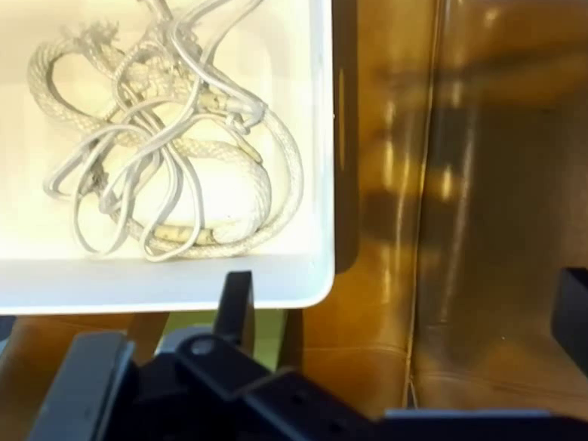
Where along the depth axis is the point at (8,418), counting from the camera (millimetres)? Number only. 480
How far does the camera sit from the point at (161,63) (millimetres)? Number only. 554
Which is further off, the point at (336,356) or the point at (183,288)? point at (336,356)
